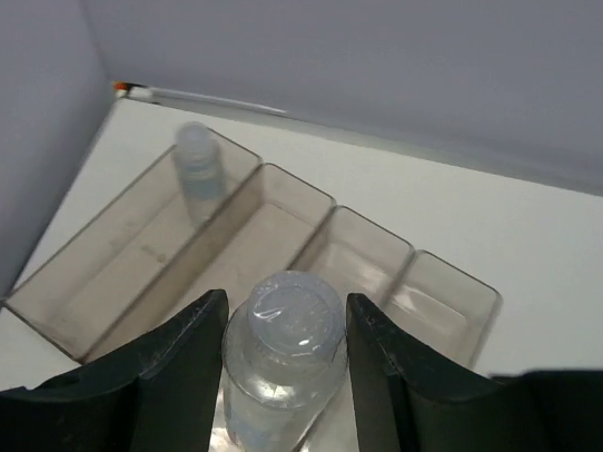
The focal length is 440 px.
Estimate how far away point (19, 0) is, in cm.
36.6
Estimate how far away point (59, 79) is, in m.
0.439
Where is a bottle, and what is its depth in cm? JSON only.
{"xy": [195, 156], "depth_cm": 33.6}
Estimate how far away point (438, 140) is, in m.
0.520
